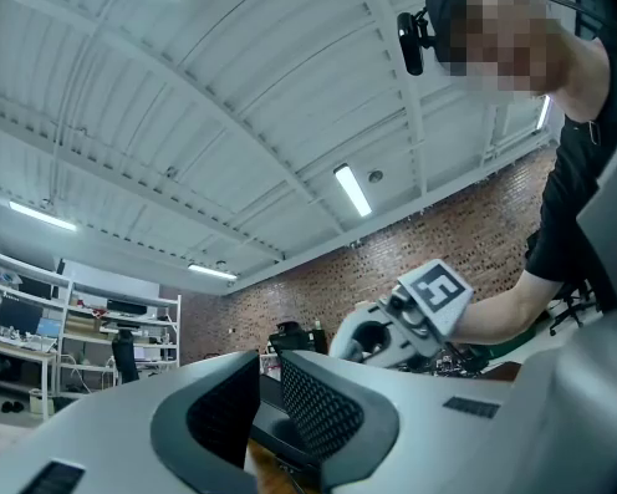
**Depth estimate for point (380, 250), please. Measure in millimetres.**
Roughly 3379 millimetres from the viewpoint.

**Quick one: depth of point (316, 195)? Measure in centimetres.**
The camera is 292.6 centimetres from point (316, 195).

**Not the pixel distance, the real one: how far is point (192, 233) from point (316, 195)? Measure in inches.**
approx 88.6 inches

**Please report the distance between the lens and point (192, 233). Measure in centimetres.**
Its depth is about 293.6 centimetres.

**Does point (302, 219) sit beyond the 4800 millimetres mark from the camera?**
No

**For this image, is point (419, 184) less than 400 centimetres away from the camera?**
Yes

